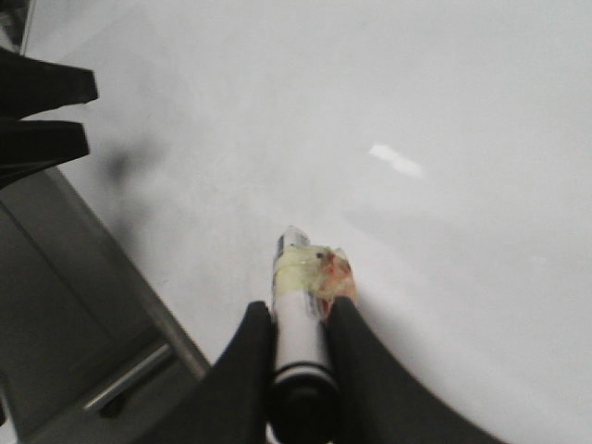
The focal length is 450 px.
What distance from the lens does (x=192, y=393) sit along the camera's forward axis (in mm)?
74

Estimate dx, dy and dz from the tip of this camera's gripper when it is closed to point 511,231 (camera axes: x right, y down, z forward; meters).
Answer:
(0.087, -0.024, 0.072)

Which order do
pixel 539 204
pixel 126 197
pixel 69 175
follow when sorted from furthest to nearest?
1. pixel 69 175
2. pixel 126 197
3. pixel 539 204

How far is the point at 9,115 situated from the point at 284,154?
0.521ft

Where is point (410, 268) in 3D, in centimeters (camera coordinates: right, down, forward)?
(5.4, 2.8, 22.3)

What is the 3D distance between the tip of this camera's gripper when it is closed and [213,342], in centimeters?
23.7

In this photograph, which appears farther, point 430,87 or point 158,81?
point 158,81

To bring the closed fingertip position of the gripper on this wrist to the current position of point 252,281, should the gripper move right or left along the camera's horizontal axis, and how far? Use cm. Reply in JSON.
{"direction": "left", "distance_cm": 3.3}

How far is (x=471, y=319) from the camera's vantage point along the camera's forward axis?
200mm

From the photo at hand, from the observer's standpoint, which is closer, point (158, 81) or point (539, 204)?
point (539, 204)

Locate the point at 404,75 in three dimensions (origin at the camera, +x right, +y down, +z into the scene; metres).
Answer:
(0.053, -0.069, 0.229)

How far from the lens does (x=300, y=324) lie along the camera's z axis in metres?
0.105

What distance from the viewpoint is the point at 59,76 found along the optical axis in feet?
1.027

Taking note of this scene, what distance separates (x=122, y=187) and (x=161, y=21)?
161mm

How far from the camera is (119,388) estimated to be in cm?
130.1

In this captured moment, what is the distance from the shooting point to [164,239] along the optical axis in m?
0.392

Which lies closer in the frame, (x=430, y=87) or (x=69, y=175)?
(x=430, y=87)

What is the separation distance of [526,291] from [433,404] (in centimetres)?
13.5

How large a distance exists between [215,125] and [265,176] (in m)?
0.074

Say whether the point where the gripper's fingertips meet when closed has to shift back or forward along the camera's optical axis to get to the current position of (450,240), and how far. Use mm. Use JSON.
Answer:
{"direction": "forward", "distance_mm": 91}

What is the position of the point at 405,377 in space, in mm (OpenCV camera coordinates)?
(18, 28, 78)

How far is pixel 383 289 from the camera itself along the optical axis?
0.234m

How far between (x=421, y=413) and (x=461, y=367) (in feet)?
0.495

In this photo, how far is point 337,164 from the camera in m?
0.259

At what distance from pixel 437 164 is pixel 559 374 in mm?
100

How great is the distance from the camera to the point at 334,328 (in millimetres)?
98

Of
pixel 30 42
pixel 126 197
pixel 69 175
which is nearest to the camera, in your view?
pixel 126 197
